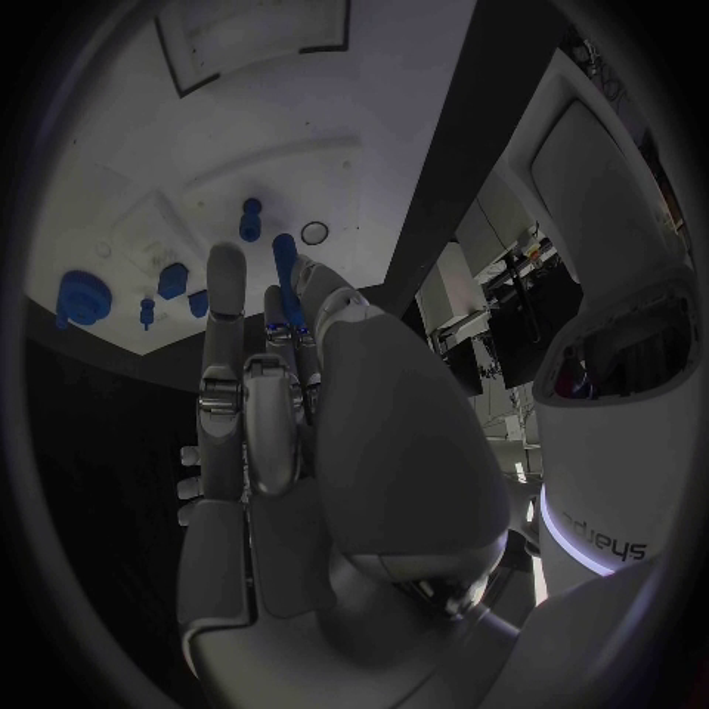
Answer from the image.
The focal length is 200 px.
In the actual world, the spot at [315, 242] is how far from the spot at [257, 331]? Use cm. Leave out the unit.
17.0
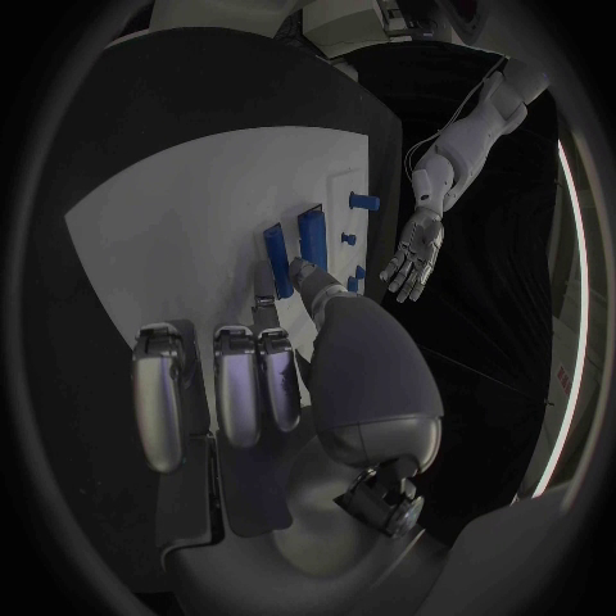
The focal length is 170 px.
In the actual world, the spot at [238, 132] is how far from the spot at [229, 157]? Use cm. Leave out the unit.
1.9
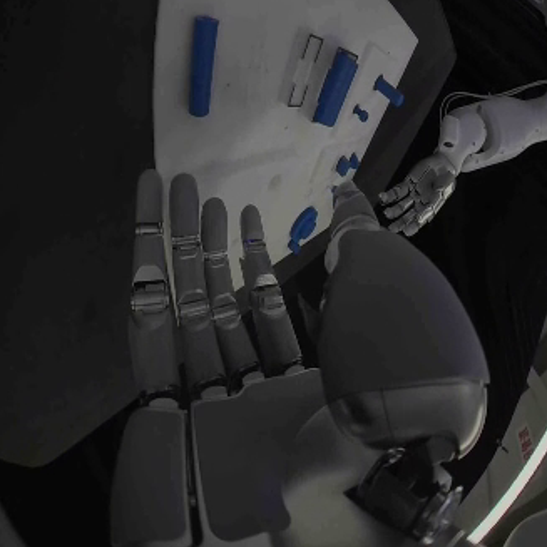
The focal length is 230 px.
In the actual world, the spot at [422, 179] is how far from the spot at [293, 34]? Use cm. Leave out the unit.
37.4
